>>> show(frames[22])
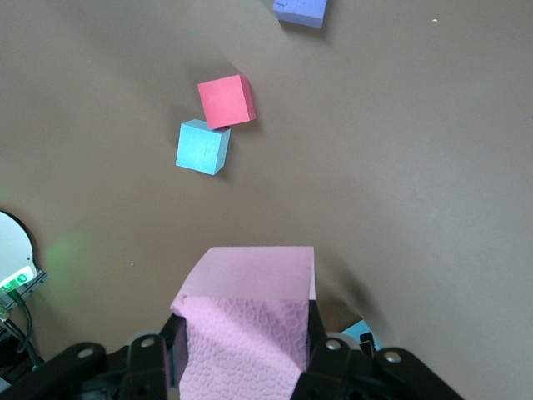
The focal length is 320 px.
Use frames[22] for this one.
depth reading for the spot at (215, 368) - 13.7cm
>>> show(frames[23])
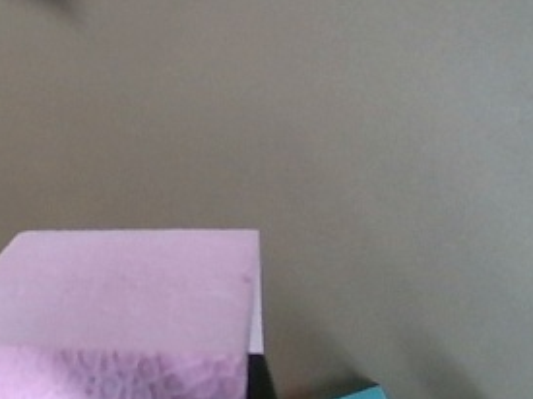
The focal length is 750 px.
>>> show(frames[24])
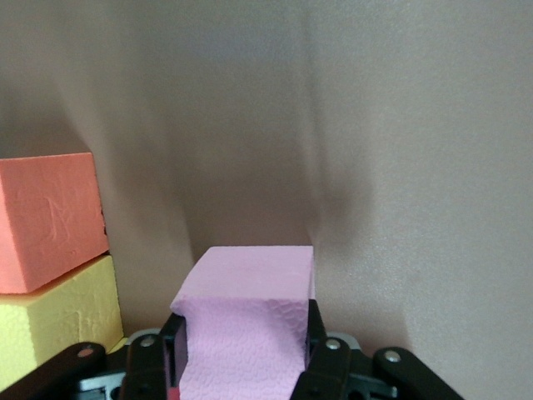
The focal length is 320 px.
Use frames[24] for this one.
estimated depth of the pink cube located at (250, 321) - 13.1cm
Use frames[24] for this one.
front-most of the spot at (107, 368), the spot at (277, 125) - the spot at (107, 368)
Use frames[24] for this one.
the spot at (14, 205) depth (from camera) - 14.3cm
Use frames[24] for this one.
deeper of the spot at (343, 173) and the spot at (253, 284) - the spot at (343, 173)
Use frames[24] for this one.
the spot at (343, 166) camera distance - 16.7cm
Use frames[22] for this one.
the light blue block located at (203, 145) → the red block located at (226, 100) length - 7.2cm
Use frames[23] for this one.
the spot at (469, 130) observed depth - 51.5cm
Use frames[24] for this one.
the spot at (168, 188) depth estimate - 18.7cm
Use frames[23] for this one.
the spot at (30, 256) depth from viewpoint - 16.6cm
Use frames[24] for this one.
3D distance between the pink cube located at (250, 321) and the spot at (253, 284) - 1.6cm
